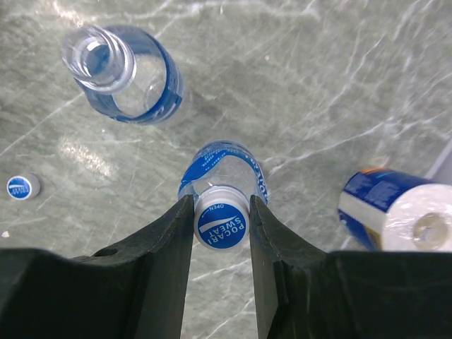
Does the blue-and-white cap @ (222, 210) sit sideways between the bottle @ (129, 78) and the image's right edge?
Answer: yes
Wiping the photo from its right edge toward its left edge, which gets reached sooner, the blue-and-white cap @ (222, 210) or the bottle @ (129, 78)?
Answer: the blue-and-white cap
